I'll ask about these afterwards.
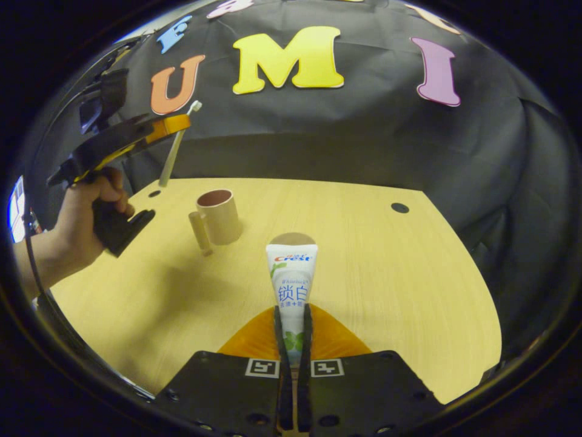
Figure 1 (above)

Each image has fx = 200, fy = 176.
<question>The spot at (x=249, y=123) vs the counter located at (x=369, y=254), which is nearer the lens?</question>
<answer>The counter located at (x=369, y=254).</answer>
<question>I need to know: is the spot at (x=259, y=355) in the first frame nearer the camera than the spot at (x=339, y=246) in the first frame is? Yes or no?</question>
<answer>Yes.</answer>
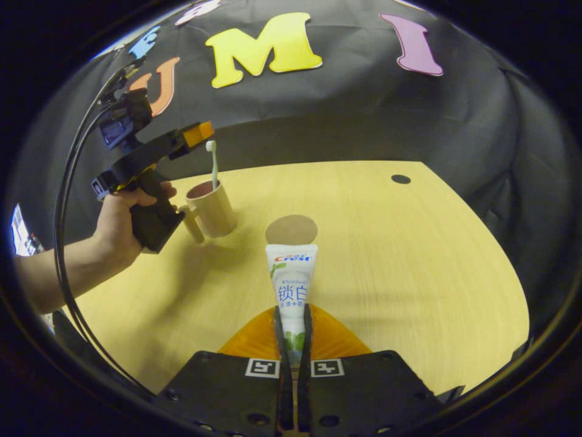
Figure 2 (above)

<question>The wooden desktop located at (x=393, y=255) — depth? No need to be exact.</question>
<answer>~26 cm.</answer>
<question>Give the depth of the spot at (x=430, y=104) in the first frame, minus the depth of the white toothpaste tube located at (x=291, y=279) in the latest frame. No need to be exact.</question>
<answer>20 cm.</answer>
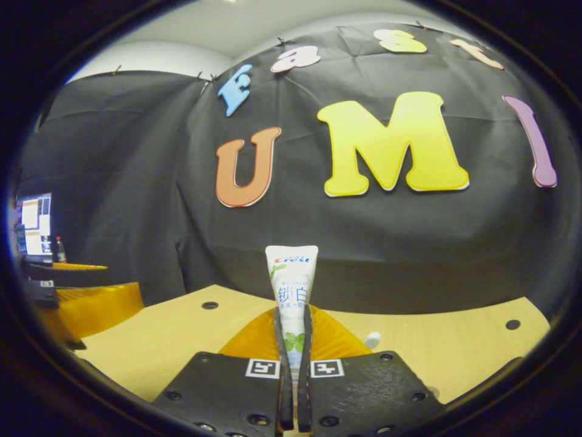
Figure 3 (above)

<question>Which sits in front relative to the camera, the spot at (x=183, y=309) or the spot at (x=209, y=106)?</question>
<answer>The spot at (x=183, y=309).</answer>
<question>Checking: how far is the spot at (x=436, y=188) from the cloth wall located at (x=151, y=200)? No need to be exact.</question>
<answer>~116 cm.</answer>
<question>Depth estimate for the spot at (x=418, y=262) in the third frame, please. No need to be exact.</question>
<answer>~34 cm.</answer>
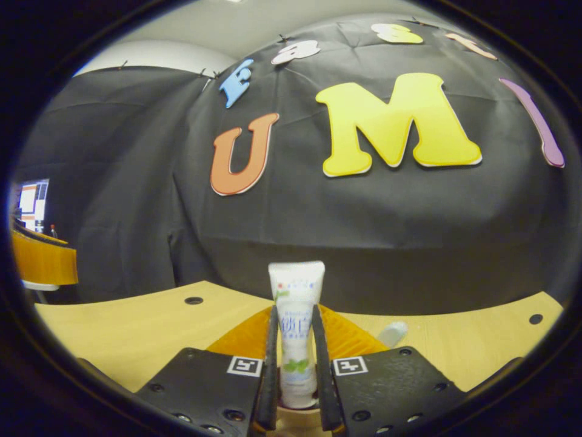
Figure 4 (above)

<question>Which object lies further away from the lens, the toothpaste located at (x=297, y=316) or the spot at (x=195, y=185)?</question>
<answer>The spot at (x=195, y=185).</answer>
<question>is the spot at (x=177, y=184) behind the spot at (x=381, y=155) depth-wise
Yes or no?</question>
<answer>Yes.</answer>
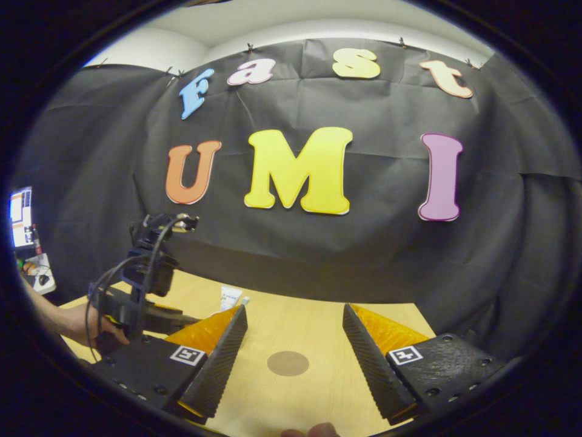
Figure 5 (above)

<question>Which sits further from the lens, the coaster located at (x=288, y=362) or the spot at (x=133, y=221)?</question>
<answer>The spot at (x=133, y=221).</answer>
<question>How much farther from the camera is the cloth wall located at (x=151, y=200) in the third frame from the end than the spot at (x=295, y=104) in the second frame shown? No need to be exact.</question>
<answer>38 cm.</answer>
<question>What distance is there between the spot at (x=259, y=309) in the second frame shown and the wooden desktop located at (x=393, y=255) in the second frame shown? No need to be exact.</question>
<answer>~21 cm.</answer>
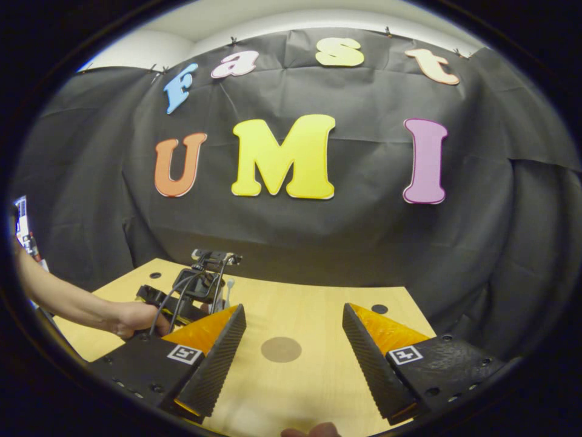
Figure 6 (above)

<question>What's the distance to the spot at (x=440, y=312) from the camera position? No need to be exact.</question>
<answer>~54 cm.</answer>
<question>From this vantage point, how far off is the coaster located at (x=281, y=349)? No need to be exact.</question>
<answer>~35 cm.</answer>
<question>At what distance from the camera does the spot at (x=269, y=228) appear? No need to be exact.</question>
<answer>~62 cm.</answer>
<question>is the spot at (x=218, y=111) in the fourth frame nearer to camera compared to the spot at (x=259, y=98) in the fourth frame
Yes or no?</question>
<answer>No.</answer>
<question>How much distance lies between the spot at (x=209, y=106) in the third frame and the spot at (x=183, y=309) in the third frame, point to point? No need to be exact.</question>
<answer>~110 cm.</answer>
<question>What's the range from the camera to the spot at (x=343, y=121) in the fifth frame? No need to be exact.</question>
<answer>~55 cm.</answer>
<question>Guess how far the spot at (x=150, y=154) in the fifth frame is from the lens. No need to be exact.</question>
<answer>~81 cm.</answer>
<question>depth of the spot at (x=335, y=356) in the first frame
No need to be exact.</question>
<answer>~7 cm.</answer>
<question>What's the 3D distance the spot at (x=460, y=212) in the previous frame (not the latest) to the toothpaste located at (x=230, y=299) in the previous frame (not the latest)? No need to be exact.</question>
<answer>~81 cm.</answer>
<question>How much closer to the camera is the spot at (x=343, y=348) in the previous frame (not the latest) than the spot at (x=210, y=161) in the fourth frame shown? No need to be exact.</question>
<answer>37 cm.</answer>
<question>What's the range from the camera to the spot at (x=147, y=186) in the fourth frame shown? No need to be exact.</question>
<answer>~79 cm.</answer>
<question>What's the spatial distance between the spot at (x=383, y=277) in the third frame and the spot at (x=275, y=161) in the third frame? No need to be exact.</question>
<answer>~48 cm.</answer>
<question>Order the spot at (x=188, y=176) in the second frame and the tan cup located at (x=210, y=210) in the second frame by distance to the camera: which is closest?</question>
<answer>The tan cup located at (x=210, y=210) in the second frame.</answer>
